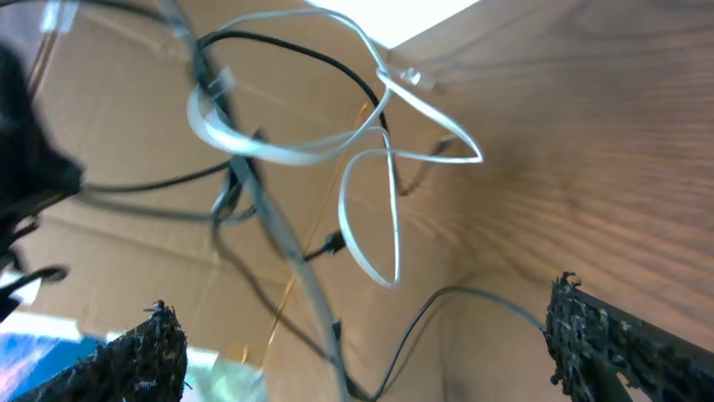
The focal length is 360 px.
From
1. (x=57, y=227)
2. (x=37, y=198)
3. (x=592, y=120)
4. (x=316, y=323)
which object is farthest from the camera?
(x=57, y=227)

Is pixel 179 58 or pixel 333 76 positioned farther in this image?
pixel 333 76

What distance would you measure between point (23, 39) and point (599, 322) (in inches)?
35.38

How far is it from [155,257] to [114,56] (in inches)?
15.84

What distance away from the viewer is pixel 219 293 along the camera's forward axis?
0.812 metres

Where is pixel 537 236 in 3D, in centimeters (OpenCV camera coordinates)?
(15.3, 3.1, 30.0)

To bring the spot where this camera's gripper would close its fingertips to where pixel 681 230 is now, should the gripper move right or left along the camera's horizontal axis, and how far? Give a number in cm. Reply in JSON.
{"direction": "right", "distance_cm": 19.4}

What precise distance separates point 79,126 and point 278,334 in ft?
1.906

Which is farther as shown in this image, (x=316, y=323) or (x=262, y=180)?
(x=262, y=180)

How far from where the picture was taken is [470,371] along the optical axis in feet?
1.023

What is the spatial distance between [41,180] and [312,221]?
0.646 metres

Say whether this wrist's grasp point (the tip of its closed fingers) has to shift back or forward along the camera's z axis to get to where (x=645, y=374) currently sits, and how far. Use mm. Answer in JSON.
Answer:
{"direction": "back", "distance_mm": 32}

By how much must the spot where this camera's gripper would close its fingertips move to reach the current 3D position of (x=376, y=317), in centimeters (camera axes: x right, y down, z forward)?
(3.1, 12.2, 38.2)

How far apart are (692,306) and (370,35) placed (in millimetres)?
762

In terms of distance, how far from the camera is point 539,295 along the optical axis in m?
0.279

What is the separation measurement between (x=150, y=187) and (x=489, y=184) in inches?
26.02

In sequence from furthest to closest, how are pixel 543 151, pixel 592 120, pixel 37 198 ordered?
pixel 543 151 > pixel 592 120 > pixel 37 198

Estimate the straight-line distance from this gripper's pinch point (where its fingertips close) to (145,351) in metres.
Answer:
0.049

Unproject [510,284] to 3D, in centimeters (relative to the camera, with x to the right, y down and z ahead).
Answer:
(13.4, 7.3, 30.7)

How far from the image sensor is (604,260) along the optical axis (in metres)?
0.245

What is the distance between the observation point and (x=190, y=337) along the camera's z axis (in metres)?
0.809

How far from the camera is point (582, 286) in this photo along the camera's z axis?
0.826 feet

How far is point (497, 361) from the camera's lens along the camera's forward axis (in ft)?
0.956

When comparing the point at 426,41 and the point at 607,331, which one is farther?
the point at 426,41

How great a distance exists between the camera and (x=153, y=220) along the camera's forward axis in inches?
29.36

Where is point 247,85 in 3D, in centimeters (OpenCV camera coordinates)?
(-22.3, -23.7, 75.7)

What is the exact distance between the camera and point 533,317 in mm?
276
